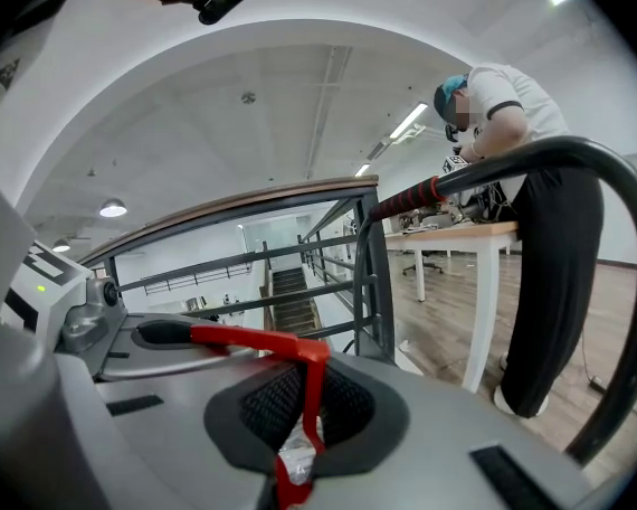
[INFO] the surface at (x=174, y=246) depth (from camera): 577 cm
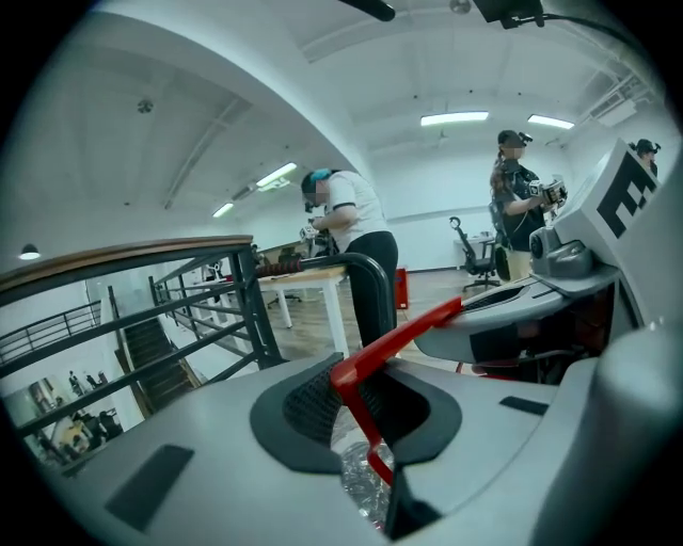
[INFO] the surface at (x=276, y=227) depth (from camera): 531 cm
